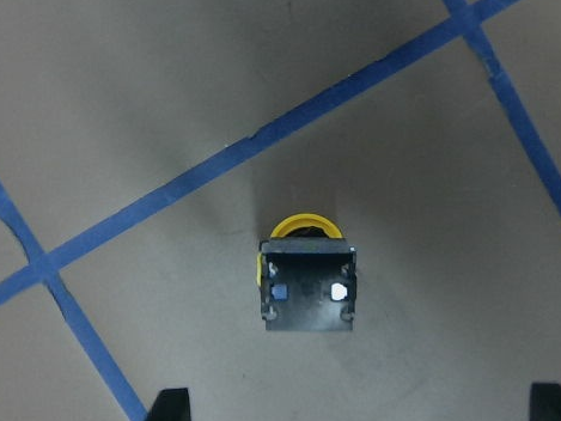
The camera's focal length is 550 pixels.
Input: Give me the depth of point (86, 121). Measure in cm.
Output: Approximately 27.5cm.
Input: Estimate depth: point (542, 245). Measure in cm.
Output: Close to 27.6cm.
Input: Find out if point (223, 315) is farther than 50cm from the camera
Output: No.
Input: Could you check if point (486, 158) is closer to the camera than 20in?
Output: Yes.
